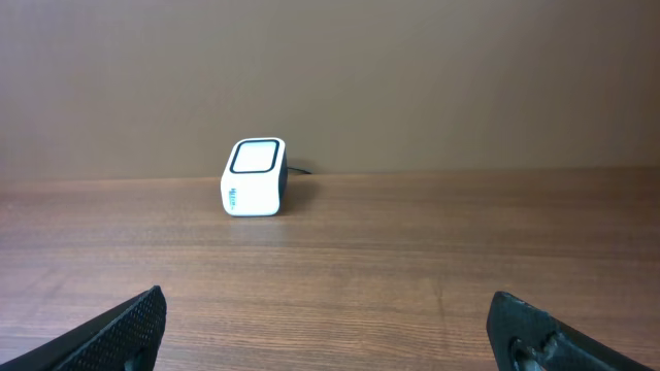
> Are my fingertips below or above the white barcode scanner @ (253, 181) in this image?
below
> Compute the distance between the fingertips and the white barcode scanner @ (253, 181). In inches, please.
16.4
